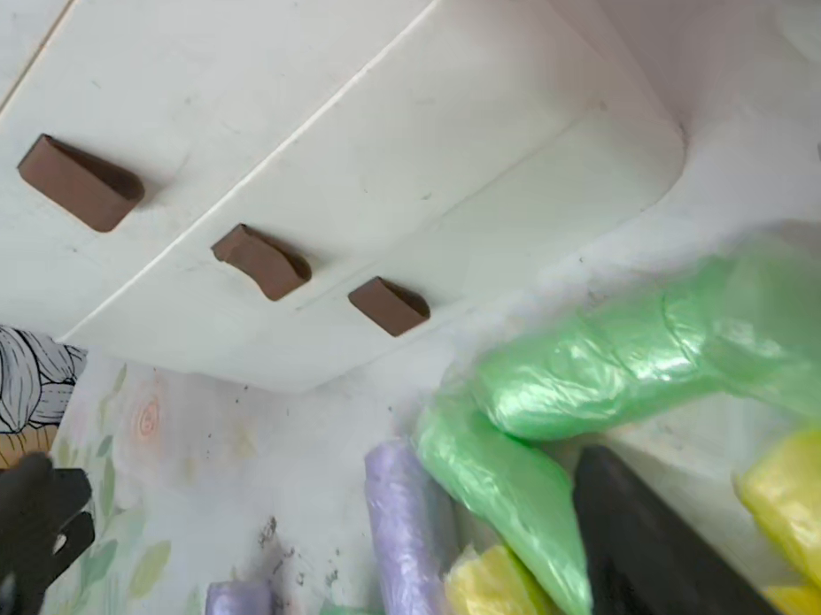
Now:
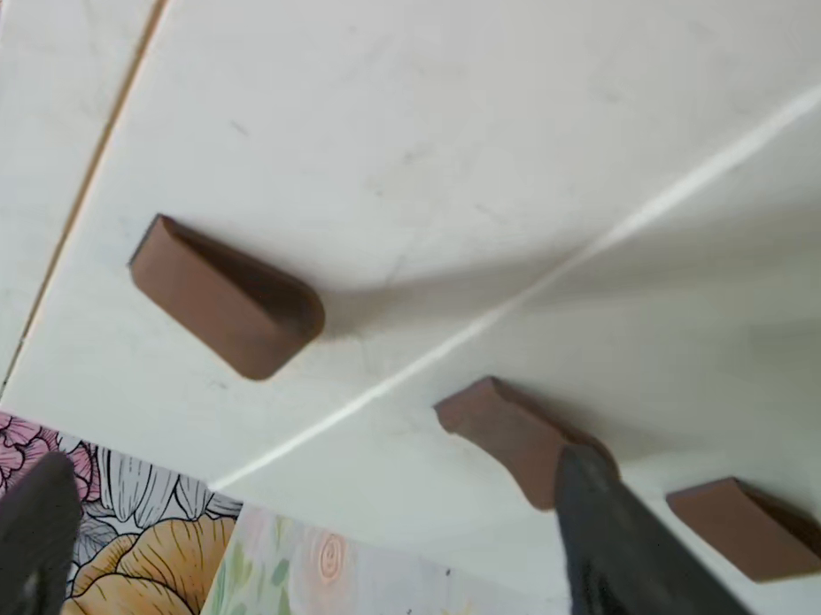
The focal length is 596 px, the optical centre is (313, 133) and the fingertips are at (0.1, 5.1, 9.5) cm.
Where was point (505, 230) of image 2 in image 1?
[239, 137]
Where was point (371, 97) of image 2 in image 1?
[176, 71]
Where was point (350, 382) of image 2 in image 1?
[160, 236]
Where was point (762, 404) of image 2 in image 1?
[384, 225]
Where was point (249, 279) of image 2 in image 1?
[100, 171]
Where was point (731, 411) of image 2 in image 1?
[372, 230]
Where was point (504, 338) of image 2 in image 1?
[246, 199]
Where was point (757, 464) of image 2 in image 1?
[390, 260]
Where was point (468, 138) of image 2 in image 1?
[225, 92]
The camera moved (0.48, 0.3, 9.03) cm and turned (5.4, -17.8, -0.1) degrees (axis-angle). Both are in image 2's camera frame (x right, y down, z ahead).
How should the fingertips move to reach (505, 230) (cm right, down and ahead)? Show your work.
Same point in image 1: (239, 137)
Lens distortion: small
Without the rotation = (239, 137) rotated by (-5.4, 17.8, 0.1) degrees = (426, 194)
Shift in x = 426 − 505 = -79 px
Pixels from centre = 426 − 313 = 113 px
Depth = (focal length × move right − pixels from centre × move ahead) / shift = (596 × 0.48 − 113 × 9.03) / (-79) = (286.08 − 1020.39) / (-79) = -734.31 / (-79) = 9.3 cm
Right of the camera = (x − centre x) × depth / focal length = (505 − 313) × 9.3 / 596 = 3.0 cm
Down from the camera = (y − centre y) × depth / focal length = (230 − 133) × 9.3 / 596 = 1.5 cm
From the fingertips = (right, down, depth) − fingertips = (3.0, 1.5, 9.3) − (0.1, 5.1, 9.5) = (2.9, -3.6, -0.2) cm
Between the fingers? no
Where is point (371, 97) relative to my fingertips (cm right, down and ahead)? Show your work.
Same point in image 1: (176, 71)
Lens distortion: small, but non-square pixels can throw off triangulation
Estimated depth ≈ 8.0 cm
Right of the camera = (x − centre x) × depth / focal length = (371 − 313) × 8.0 / 596 = 0.8 cm
Down from the camera = (y − centre y) × depth / focal length = (97 − 133) × 8.0 / 596 = -0.5 cm
From the fingertips = (right, down, depth) − fingertips = (0.8, -0.5, 8.0) − (0.1, 5.1, 9.5) = (0.7, -5.6, -1.5) cm
Between the fingers? no
